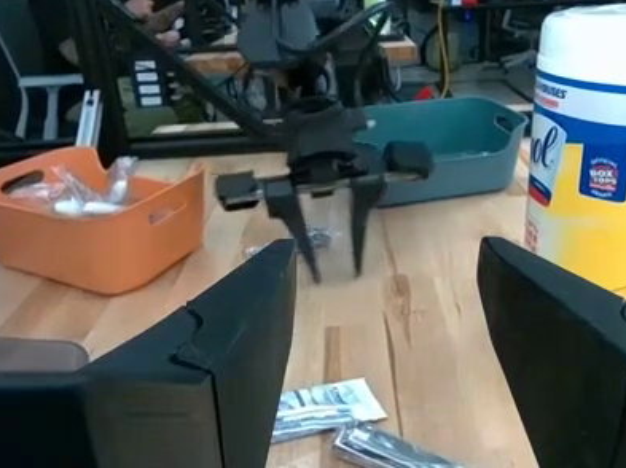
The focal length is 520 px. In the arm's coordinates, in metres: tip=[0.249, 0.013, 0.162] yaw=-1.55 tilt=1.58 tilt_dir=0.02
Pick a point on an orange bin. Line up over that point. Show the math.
Orange bin: pixel (102, 253)
Where the gripper would land: below the picture
Error right in the picture ~ -0.220 m
Error up in the picture ~ 0.272 m
Picture right, in the arm's axes = (cos(yaw), sin(yaw)) = (cos(-1.55), sin(-1.55)) = (0.021, -1.000)
Picture up, in the arm's axes = (-sin(yaw), cos(yaw)) = (1.000, 0.021)
Move = error right * picture right + error up * picture up = -0.220 * (0.021, -1.000) + 0.272 * (1.000, 0.021) = (0.267, 0.226) m
Target = tip + move = (0.249, 0.013) + (0.267, 0.226) = (0.516, 0.239) m
Length of the move = sqrt(0.267**2 + 0.226**2) = 0.350 m
Lined up before moving (within 0.02 m)? 0.350 >= 0.02, so no
